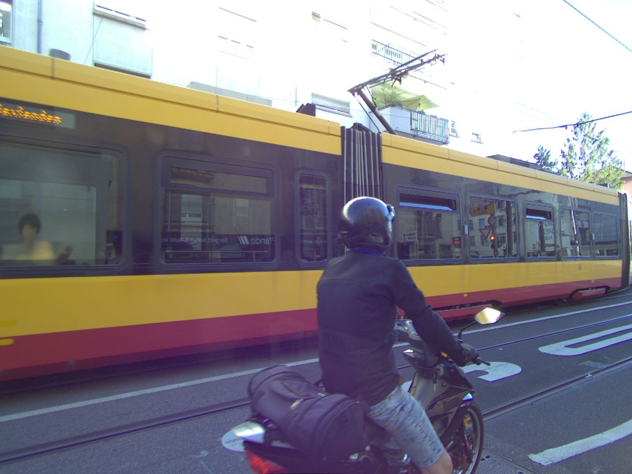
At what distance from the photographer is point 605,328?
7.18 meters

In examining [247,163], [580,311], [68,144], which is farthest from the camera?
[580,311]

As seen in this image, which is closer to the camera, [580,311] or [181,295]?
[181,295]

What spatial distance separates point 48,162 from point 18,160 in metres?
0.35

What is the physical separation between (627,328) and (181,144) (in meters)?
8.20

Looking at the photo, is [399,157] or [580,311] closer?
[399,157]

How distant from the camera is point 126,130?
400cm

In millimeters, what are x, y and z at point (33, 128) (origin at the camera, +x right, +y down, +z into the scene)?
(-2610, -962, 3528)

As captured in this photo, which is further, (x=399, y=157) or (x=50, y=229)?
(x=399, y=157)

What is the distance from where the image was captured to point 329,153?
559 centimetres

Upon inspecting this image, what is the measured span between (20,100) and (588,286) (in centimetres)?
1296

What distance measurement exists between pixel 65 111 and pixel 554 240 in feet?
34.6

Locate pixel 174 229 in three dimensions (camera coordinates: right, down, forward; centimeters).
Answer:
(-161, -8, 436)

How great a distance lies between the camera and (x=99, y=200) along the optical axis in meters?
3.98

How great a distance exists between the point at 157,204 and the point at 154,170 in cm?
38

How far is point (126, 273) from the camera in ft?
12.9

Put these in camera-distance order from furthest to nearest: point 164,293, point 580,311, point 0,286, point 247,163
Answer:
1. point 580,311
2. point 247,163
3. point 164,293
4. point 0,286

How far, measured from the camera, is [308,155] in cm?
541

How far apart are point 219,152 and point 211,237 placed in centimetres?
103

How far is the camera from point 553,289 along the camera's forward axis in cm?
966

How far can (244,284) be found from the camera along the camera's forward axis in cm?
475

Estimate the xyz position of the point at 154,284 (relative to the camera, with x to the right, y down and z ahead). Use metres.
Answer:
(-1.75, 0.49, 4.16)

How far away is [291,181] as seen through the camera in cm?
520
